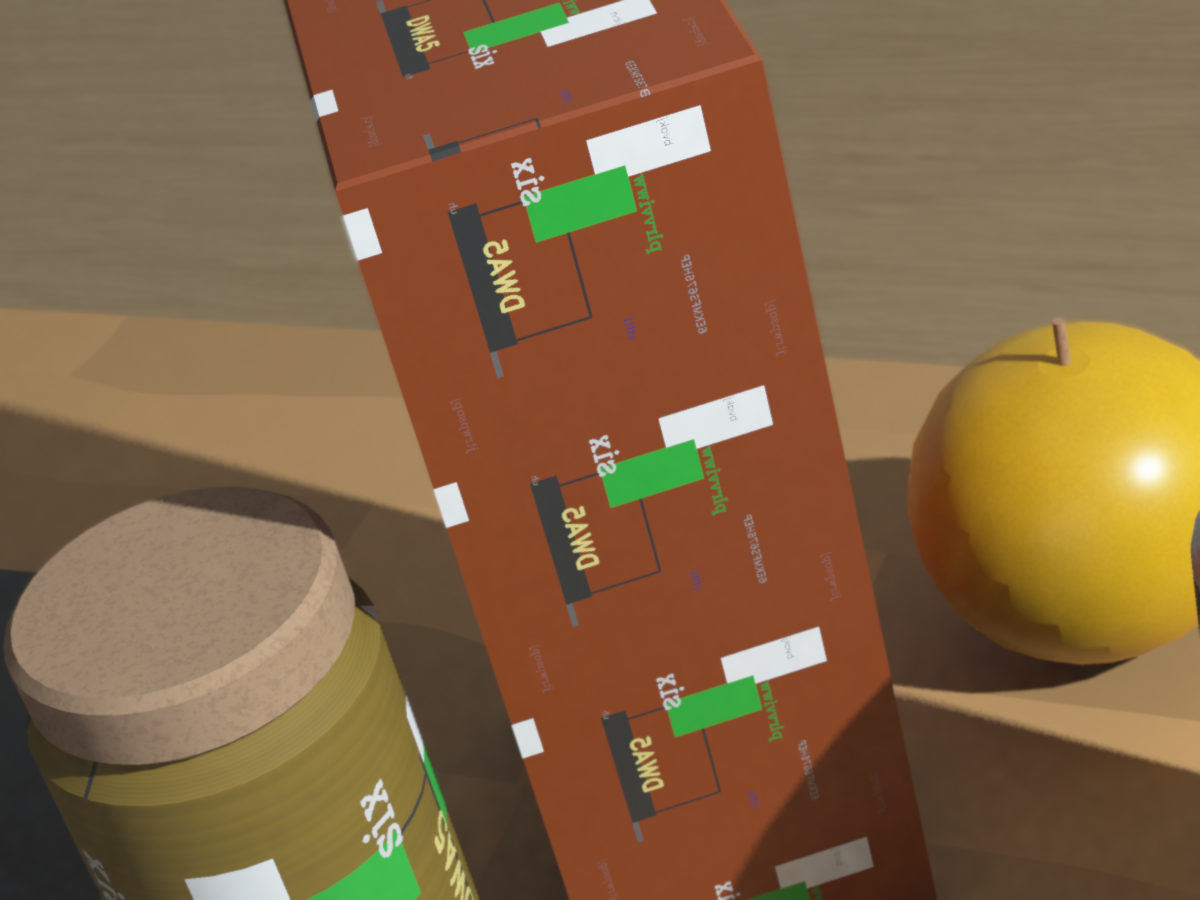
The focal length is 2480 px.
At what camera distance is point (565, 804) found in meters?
0.44

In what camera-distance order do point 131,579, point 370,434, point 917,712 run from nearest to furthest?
point 131,579 → point 917,712 → point 370,434

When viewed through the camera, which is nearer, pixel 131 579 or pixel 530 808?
pixel 131 579

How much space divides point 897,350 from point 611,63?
1873 mm

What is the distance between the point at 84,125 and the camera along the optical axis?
118.01 inches

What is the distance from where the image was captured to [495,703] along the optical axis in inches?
21.81

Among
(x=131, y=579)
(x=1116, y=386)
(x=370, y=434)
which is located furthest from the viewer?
(x=370, y=434)

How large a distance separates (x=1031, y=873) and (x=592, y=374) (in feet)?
0.50

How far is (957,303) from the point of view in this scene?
7.453ft

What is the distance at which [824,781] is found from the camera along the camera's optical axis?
453 millimetres

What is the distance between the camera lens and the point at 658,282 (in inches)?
15.28

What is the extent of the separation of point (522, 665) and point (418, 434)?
5.2cm

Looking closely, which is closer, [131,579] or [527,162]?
[527,162]

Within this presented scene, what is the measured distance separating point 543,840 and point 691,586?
0.11 metres

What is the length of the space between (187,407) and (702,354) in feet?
1.03

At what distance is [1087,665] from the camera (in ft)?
1.71

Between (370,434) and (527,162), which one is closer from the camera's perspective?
(527,162)

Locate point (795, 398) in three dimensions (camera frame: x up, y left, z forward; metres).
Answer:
(0.008, -0.032, 0.406)

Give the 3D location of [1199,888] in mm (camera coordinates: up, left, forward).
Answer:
(-82, -113, 466)

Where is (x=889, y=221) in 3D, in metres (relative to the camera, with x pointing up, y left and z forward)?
(0.222, -0.282, 2.411)

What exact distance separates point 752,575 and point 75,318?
1.209 feet

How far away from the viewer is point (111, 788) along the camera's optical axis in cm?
40.8

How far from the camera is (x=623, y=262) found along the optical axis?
1.263 ft
